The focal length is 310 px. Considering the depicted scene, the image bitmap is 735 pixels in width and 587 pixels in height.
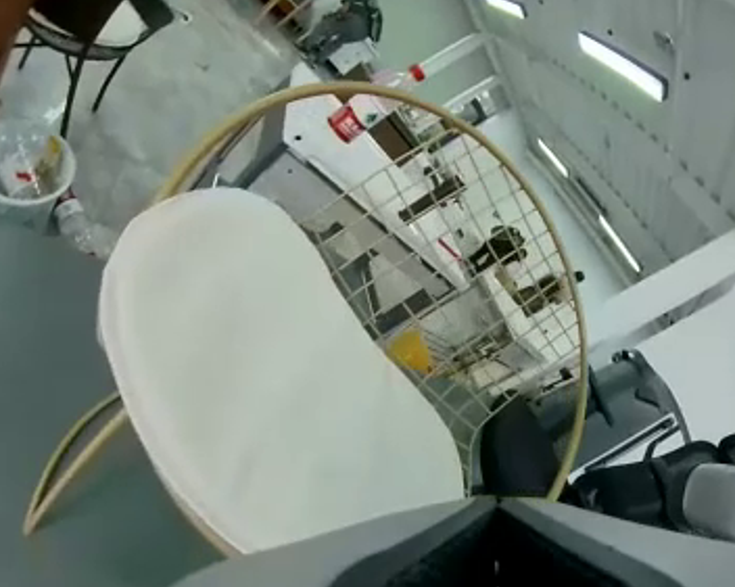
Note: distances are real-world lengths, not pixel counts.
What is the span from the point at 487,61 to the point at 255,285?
6439 millimetres

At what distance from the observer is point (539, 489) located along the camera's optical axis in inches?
21.85

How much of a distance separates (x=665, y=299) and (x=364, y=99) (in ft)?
6.98

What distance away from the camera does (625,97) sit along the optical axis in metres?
2.41

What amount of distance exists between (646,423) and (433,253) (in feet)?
4.42

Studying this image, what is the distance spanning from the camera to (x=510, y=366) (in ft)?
6.04

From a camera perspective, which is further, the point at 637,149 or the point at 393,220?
the point at 637,149

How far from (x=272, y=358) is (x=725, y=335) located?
3.28 m

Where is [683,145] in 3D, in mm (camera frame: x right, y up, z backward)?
(2633, 1544, -1830)

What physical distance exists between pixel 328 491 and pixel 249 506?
0.230 feet

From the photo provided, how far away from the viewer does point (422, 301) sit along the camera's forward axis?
105.0 cm

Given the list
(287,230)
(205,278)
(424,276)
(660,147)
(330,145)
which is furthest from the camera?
(660,147)

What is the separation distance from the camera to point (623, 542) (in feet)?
0.15

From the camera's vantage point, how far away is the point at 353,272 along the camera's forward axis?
1239 millimetres

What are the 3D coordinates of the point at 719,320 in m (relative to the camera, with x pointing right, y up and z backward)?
(2.937, -0.102, -1.595)

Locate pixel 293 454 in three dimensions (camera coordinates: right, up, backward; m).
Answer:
(-0.059, -0.111, -0.219)

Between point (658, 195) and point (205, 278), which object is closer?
point (205, 278)

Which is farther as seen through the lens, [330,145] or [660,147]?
[660,147]

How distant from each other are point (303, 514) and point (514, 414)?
75.2cm

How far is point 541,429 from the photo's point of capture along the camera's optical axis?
86.1 cm

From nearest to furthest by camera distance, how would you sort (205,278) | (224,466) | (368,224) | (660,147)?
1. (224,466)
2. (205,278)
3. (368,224)
4. (660,147)

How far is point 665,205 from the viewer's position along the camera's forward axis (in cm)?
255.5

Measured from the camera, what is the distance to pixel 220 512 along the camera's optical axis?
0.489 feet
